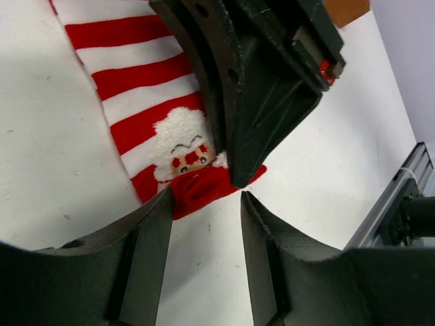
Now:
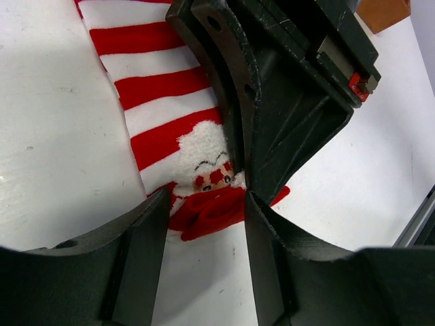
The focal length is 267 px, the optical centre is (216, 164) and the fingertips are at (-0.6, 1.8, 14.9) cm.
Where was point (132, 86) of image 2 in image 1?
[108, 78]
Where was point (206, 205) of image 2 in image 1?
[189, 188]
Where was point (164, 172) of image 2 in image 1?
[143, 156]
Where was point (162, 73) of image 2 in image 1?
[137, 64]
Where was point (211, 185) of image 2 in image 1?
[187, 166]
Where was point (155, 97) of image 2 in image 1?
[131, 87]
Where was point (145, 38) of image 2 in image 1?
[120, 32]
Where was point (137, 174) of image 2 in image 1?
[118, 158]
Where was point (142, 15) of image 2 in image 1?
[117, 10]
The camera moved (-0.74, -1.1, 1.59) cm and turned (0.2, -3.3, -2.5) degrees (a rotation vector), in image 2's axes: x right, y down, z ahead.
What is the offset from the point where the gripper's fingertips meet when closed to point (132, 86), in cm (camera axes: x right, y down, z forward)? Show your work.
In image 1: (108, 78)
Lens distortion: small
With the camera's turn undone = (108, 78) rotated by (-0.2, 3.3, 2.5) degrees = (129, 77)
Parallax in y = 77 − 86 = -9 px, too small to triangulate
Depth ≈ 14.9 cm
Right of the camera = (x − centre x) × depth ÷ focal length = (132 − 216) × 14.9 ÷ 267 = -4.7 cm
Down from the camera = (y − centre y) × depth ÷ focal length = (86 − 164) × 14.9 ÷ 267 = -4.4 cm
From the fingertips = (right, down, depth) − fingertips = (-4.7, -4.4, 14.9) − (-0.6, 1.8, 14.9) = (-4.1, -6.2, 0.0) cm
Between the fingers? no
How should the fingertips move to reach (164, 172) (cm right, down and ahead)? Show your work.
In image 1: (143, 156)
Lens distortion: small
With the camera's turn undone = (143, 156) rotated by (-0.2, 3.3, 2.5) degrees = (160, 154)
Parallax in y = 154 − 172 = -18 px
Pixels from centre = 154 − 164 = -10 px
Depth = (focal length × move down − pixels from centre × move ahead) ÷ parallax = (267 × (-1.1) − (-10) × 1.59) ÷ (-18) = (-293.7 − (-15.9)) ÷ (-18) = -277.8 ÷ (-18) = 15.4 cm
Right of the camera = (x − centre x) × depth ÷ focal length = (164 − 216) × 15.4 ÷ 267 = -3.0 cm
Down from the camera = (y − centre y) × depth ÷ focal length = (172 − 164) × 15.4 ÷ 267 = 0.5 cm
From the fingertips = (right, down, depth) − fingertips = (-3.0, 0.5, 15.4) − (-0.6, 1.8, 14.9) = (-2.4, -1.3, 0.5) cm
Between the fingers? maybe
